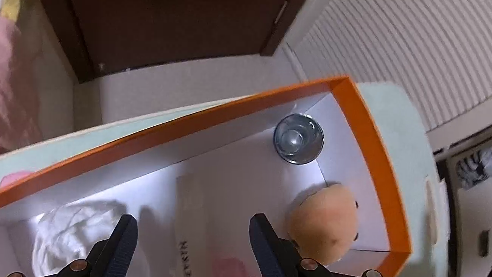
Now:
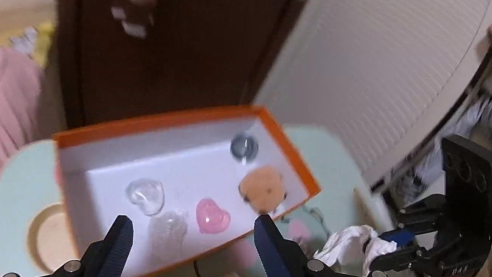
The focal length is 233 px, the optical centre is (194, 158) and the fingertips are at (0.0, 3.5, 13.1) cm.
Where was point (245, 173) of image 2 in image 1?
[297, 192]
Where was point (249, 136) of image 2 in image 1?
[310, 115]
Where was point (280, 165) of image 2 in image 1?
[358, 186]
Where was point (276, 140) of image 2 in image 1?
[357, 135]
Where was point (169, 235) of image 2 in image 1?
out of view
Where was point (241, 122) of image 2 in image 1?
[303, 101]
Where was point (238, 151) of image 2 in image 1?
[288, 144]
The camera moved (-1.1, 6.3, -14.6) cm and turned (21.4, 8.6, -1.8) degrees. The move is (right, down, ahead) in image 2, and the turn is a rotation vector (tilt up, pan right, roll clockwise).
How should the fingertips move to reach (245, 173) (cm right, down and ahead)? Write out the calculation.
Match in image 1: (297, 192)
Lens distortion: small
Without the rotation = (297, 192) rotated by (-21.4, -8.6, 1.8) degrees = (265, 289)
Shift in y = 289 − 173 = 116 px
Pixels from centre = 289 − 158 = 131 px
Depth = (focal length × move down − pixels from centre × move ahead) ÷ shift = (233 × 6.3 − 131 × (-14.6)) ÷ 116 = (1467.9 − (-1912.6)) ÷ 116 = 3380.5 ÷ 116 = 29.1 cm
Right of the camera = (x − centre x) × depth ÷ focal length = (245 − 194) × 29.1 ÷ 233 = 6.4 cm
Down from the camera = (y − centre y) × depth ÷ focal length = (173 − 158) × 29.1 ÷ 233 = 1.9 cm
From the fingertips = (right, down, depth) − fingertips = (6.4, 1.9, 29.1) − (0.0, 3.5, 13.1) = (6.4, -1.6, 16.0) cm
Between the fingers? no
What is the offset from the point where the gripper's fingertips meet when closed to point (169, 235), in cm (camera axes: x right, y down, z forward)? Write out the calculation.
Match in image 1: out of view, so can't triangulate
Estimated depth ≈ 21.8 cm
Right of the camera ≈ -2.4 cm
Down from the camera ≈ 7.4 cm
From the fingertips = (right, down, depth) − fingertips = (-2.4, 7.4, 21.8) − (0.0, 3.5, 13.1) = (-2.4, 3.9, 8.7) cm
Between the fingers? no
